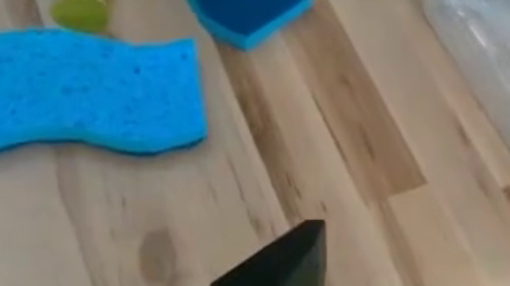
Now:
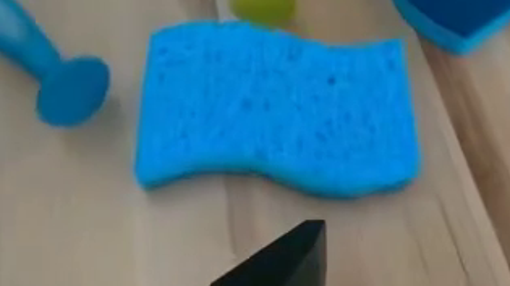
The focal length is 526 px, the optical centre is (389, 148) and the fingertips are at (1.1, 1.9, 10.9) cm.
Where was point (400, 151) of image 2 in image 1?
[192, 119]
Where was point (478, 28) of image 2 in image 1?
[257, 29]
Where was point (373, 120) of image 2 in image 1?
[170, 97]
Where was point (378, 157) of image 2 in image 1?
[174, 123]
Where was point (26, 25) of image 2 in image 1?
out of view
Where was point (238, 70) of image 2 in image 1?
[59, 65]
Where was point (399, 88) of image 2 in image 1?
[191, 73]
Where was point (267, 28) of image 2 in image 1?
[84, 33]
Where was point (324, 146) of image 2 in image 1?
[131, 117]
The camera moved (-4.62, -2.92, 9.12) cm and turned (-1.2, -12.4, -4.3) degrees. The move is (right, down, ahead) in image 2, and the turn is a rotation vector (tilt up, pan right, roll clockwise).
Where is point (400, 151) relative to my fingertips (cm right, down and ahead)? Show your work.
Match in image 1: (192, 119)
Lens distortion: small
Without the rotation = (192, 119) rotated by (1.2, 12.4, 4.3) degrees = (316, 100)
Disparity in x = 316 - 400 = -84 px
Pixels from centre = 316 - 389 = -73 px
Depth = (focal length * move right - pixels from centre * move ahead) / disparity = (526 * (-4.62) - (-73) * 9.12) / (-84) = (-2430.12 - (-665.76)) / (-84) = -1764.36 / (-84) = 21.0 cm
Right of the camera = (x - centre x) * depth / focal length = (400 - 389) * 21.0 / 526 = 0.4 cm
Down from the camera = (y - centre y) * depth / focal length = (151 - 148) * 21.0 / 526 = 0.1 cm
From the fingertips = (right, down, depth) - fingertips = (0.4, 0.1, 21.0) - (1.1, 1.9, 10.9) = (-0.7, -1.8, 10.1) cm
Between the fingers? no
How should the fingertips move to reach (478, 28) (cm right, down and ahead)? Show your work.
Match in image 1: (257, 29)
Lens distortion: small
Without the rotation = (257, 29) rotated by (1.2, 12.4, 4.3) degrees = (382, 16)
Disparity in x = 382 - 478 = -96 px
Pixels from centre = 382 - 389 = -7 px
Depth = (focal length * move right - pixels from centre * move ahead) / disparity = (526 * (-4.62) - (-7) * 9.12) / (-96) = (-2430.12 - (-63.84)) / (-96) = -2366.28 / (-96) = 24.6 cm
Right of the camera = (x - centre x) * depth / focal length = (478 - 389) * 24.6 / 526 = 4.2 cm
Down from the camera = (y - centre y) * depth / focal length = (28 - 148) * 24.6 / 526 = -5.6 cm
From the fingertips = (right, down, depth) - fingertips = (4.2, -5.6, 24.6) - (1.1, 1.9, 10.9) = (3.1, -7.5, 13.7) cm
Between the fingers? no
